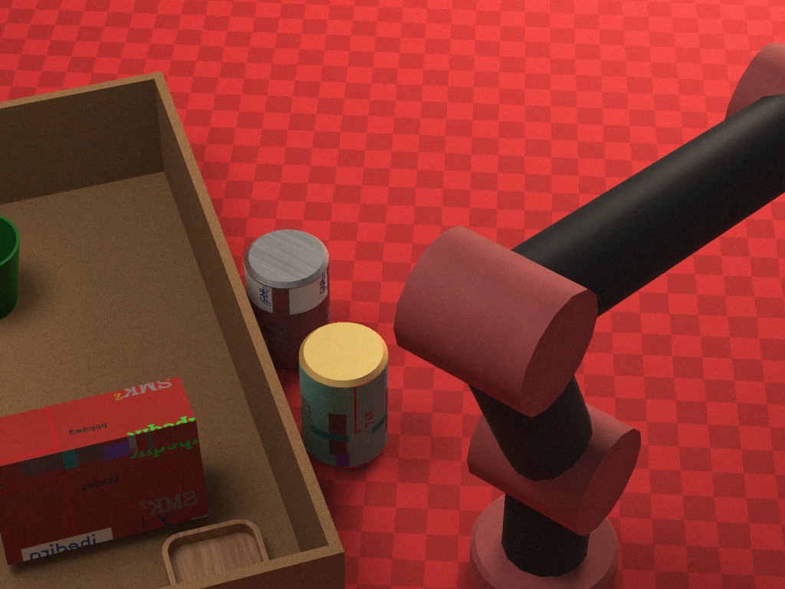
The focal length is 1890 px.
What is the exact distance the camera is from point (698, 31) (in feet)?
6.746

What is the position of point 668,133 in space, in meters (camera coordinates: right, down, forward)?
(0.282, -0.165, 1.935)

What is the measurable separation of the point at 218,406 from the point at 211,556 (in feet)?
0.543

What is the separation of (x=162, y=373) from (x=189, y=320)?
0.223 ft

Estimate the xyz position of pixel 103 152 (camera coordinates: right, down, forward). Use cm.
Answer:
(-28.1, -13.8, 184.3)

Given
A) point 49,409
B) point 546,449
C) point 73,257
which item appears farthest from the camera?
point 73,257

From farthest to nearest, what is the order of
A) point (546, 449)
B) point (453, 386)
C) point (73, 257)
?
1. point (73, 257)
2. point (453, 386)
3. point (546, 449)

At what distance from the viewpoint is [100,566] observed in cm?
154.1

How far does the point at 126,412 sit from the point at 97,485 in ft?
0.206

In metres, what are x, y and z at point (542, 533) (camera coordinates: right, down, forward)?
(0.115, 0.184, 1.458)

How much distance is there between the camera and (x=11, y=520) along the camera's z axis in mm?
1503

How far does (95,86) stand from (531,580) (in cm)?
64.9

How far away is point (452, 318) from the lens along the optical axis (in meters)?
1.195

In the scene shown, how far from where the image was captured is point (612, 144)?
192.2cm

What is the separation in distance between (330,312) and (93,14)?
1.860ft

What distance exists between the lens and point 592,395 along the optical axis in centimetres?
168.0

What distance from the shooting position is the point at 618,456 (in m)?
1.412

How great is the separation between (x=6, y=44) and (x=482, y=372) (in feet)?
3.324

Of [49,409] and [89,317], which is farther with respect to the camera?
[89,317]

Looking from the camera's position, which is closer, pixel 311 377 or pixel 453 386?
pixel 311 377

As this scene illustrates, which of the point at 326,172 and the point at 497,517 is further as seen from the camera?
the point at 326,172

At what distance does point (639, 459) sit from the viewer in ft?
5.340

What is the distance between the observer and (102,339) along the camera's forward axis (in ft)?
5.645
